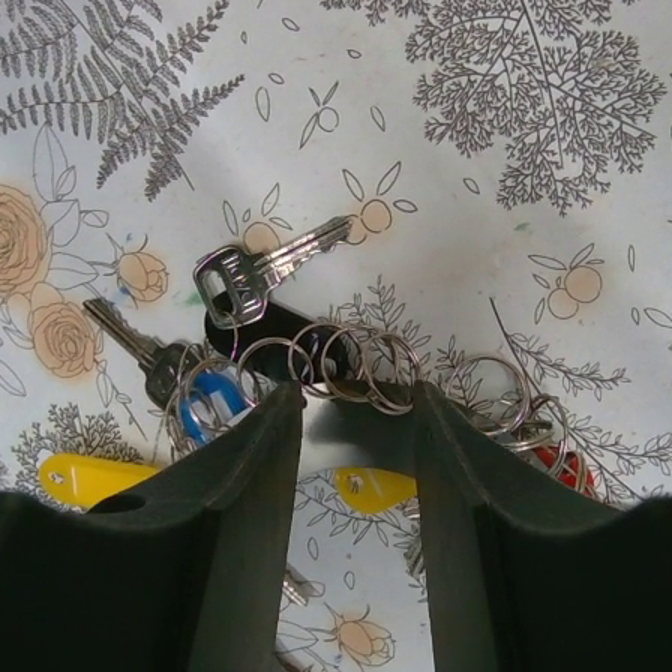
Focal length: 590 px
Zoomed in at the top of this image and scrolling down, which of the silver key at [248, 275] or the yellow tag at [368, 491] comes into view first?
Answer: The silver key
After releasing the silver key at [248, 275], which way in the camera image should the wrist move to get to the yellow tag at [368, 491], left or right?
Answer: Right
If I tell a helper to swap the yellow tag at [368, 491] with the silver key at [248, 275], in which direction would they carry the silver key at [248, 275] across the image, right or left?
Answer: Right
